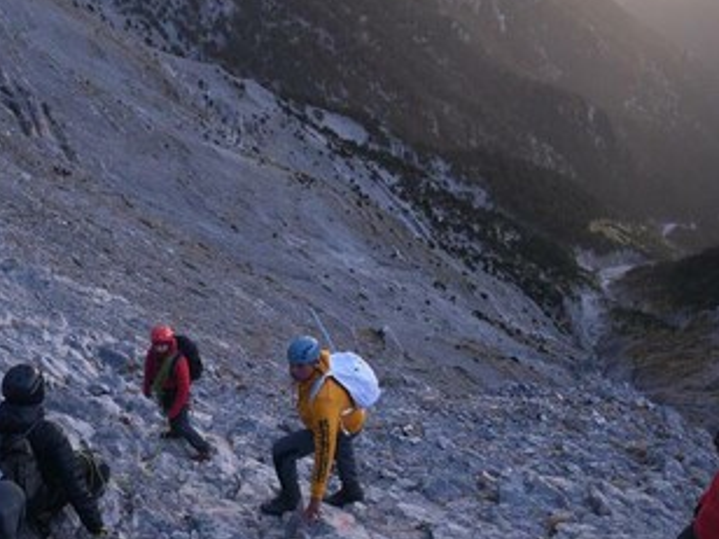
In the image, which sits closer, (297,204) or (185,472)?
(185,472)

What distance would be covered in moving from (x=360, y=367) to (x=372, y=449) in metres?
4.92

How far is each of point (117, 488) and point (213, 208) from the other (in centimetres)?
3155

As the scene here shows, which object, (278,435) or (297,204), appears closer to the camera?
(278,435)

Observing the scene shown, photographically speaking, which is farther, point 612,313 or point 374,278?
point 612,313

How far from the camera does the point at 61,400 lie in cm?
1068

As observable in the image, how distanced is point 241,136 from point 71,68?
13196mm

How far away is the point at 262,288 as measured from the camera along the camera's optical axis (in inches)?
1211

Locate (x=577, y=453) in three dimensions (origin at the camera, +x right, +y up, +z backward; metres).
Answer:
(3.81, -3.22, -15.61)

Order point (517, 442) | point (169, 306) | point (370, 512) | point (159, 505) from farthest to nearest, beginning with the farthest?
point (169, 306) → point (517, 442) → point (370, 512) → point (159, 505)

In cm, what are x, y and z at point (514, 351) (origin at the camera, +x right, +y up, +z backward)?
(761, -400, -4348)

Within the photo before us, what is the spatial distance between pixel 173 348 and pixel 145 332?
6991 millimetres

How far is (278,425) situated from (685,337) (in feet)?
163

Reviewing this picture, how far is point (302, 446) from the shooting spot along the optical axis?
933cm

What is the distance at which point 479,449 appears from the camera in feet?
49.7

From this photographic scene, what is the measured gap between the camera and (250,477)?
10590 millimetres

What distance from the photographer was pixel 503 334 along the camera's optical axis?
45.8m

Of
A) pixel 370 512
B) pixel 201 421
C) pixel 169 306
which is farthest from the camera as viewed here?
pixel 169 306

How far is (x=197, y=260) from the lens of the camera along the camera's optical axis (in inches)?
1172

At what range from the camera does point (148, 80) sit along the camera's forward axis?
165ft

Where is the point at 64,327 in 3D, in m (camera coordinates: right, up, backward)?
(-5.30, -1.05, -15.17)

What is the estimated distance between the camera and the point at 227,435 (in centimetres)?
1239

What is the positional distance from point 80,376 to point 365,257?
106ft
